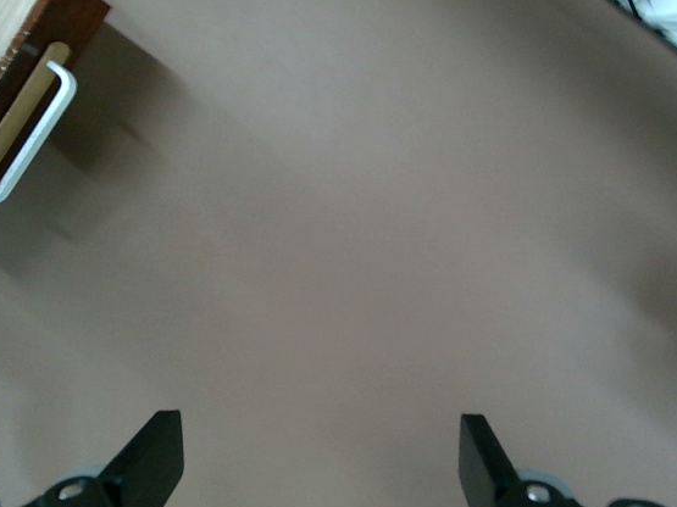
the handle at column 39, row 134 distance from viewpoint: 20 inches.
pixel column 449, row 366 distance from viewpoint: 24 inches.
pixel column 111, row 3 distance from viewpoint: 25 inches.
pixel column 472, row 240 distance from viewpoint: 23 inches.
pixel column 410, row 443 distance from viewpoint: 24 inches.
